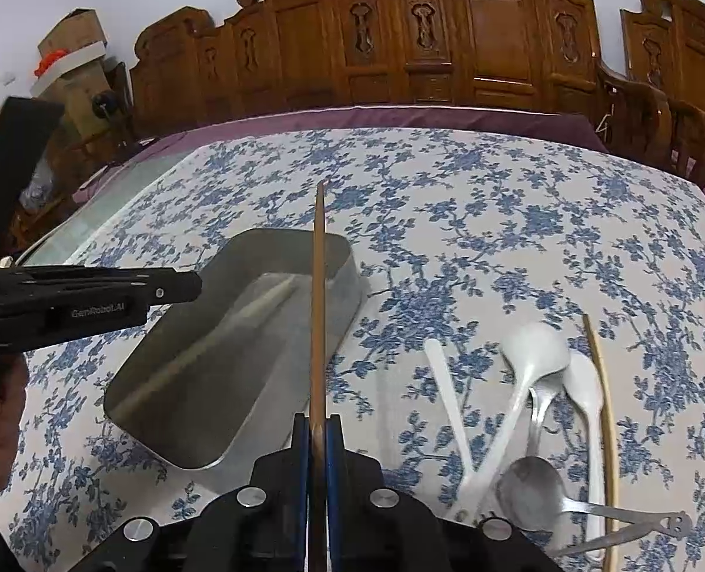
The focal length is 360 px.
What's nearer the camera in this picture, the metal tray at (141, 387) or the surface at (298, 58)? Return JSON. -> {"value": "metal tray at (141, 387)"}
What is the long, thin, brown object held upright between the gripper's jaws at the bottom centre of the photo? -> A wooden chopstick
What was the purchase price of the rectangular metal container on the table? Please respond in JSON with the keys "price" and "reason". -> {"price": null, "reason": "The purchase price cannot be determined from the photo."}
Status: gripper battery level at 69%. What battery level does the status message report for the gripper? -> The status message reports a gripper battery level of 69%.
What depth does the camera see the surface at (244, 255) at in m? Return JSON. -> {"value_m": 0.333}
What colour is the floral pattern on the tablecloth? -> The floral pattern on the tablecloth is blue.
